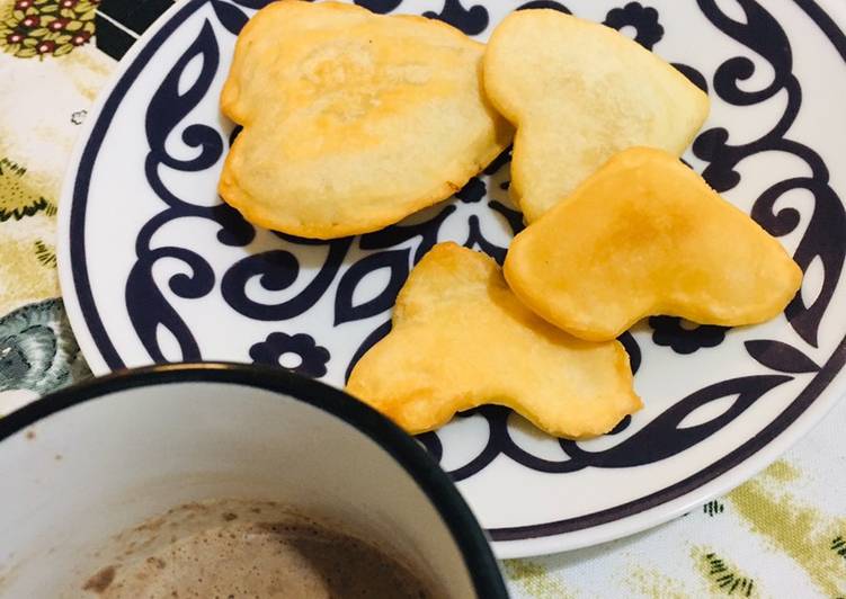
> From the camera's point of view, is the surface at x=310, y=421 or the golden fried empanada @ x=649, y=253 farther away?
the golden fried empanada @ x=649, y=253
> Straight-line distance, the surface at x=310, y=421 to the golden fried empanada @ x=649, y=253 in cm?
approx. 11.7 cm
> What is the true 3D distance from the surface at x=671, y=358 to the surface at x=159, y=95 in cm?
approx. 16.0 cm
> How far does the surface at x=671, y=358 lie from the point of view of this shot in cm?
approx. 35.0 cm
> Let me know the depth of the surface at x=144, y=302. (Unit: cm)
approx. 36.3 cm
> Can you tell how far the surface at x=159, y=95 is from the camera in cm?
approx. 39.5 cm
